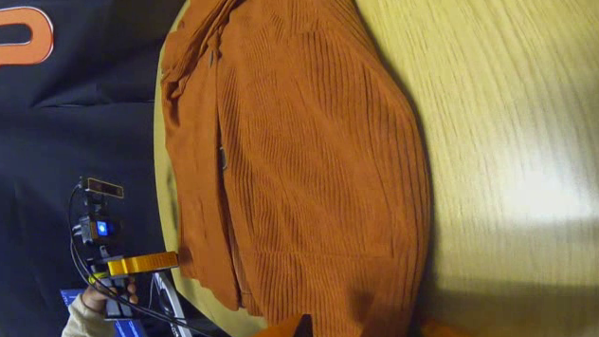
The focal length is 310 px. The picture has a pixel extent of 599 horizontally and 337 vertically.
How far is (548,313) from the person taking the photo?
0.07 metres

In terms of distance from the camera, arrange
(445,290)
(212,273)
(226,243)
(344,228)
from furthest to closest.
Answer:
(212,273) > (226,243) > (344,228) > (445,290)

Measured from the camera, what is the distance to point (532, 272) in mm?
83

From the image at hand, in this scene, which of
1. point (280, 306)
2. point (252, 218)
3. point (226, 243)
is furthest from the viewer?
point (226, 243)

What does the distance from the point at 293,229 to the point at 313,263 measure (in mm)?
29

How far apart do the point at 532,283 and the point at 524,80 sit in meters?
0.09

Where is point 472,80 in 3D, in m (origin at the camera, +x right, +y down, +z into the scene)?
(0.068, -0.042, 0.104)

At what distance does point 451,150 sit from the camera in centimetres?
11.4

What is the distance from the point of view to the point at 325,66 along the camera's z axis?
16.6 cm

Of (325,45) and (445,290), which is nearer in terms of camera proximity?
(445,290)

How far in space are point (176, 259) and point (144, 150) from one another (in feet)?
2.63

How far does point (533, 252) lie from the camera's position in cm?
8.3

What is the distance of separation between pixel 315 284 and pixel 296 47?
0.17 metres

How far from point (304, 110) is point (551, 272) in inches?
6.34

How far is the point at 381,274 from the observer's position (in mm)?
132

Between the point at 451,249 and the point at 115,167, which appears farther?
the point at 115,167

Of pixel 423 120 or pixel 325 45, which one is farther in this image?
pixel 325 45

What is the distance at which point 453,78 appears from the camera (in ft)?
0.37

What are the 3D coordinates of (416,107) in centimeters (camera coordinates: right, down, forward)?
(5.2, -3.2, 12.8)

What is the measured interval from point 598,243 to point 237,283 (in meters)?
0.30

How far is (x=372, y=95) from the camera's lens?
140 millimetres

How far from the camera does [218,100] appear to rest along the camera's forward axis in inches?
11.46

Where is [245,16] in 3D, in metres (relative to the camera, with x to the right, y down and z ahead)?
(-0.059, -0.165, 0.259)
